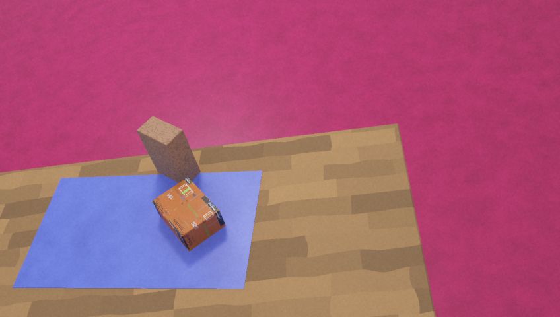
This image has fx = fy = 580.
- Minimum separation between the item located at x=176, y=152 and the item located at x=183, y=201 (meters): 0.019
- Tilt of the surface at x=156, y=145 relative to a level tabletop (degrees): 90
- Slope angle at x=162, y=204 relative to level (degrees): 0
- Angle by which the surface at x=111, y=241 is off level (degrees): 0
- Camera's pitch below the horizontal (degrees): 47
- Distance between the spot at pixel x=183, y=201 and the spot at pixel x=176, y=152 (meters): 0.076
